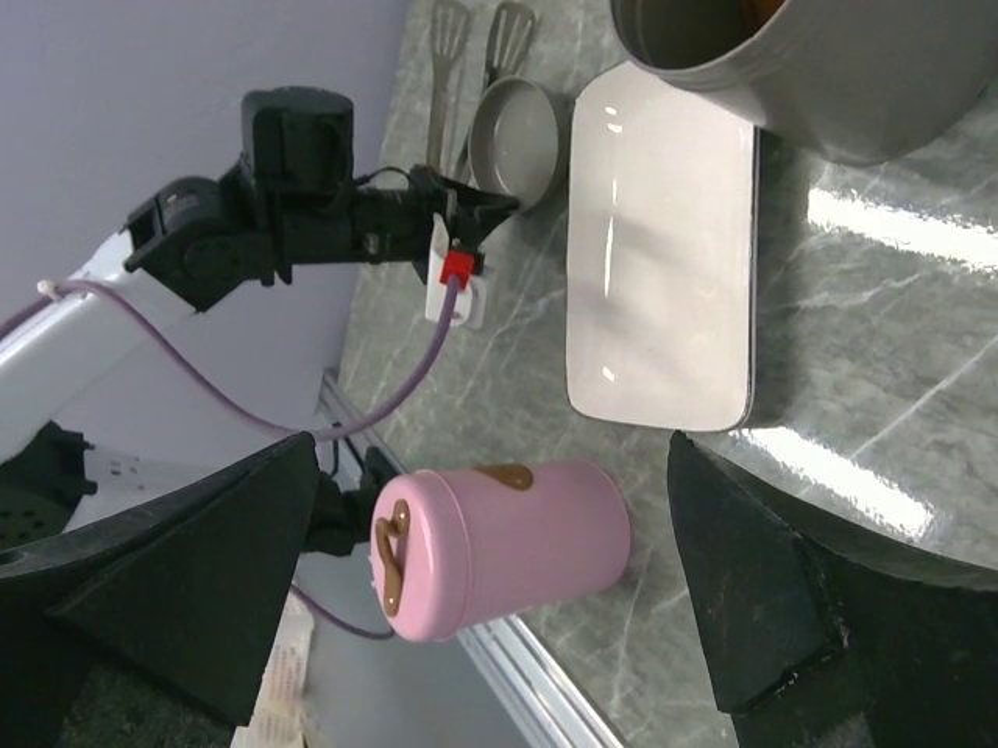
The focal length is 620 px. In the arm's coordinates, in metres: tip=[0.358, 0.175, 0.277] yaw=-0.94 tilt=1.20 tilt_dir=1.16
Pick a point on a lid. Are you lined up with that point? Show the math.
Lid: pixel (421, 560)
Where the gripper would land if lowered straight down: (920, 426)
Gap right in the image ≈ -0.212 m
Gap up in the image ≈ -0.083 m
Image right, in the arm's axes = (cos(yaw), sin(yaw)) = (cos(-0.94), sin(-0.94)) = (0.590, -0.808)
Image up, in the arm's axes = (-sin(yaw), cos(yaw)) = (0.808, 0.590)
Move = gap right × image right + gap up × image up = -0.212 × (0.590, -0.808) + (-0.083) × (0.808, 0.590) = (-0.192, 0.122) m
Goal = tip + move = (0.358, 0.175) + (-0.192, 0.122) = (0.166, 0.297) m
Length of the move = √((-0.192)² + 0.122²) = 0.227 m
Lined up (within 0.02 m)? 0.227 ≥ 0.02, so no
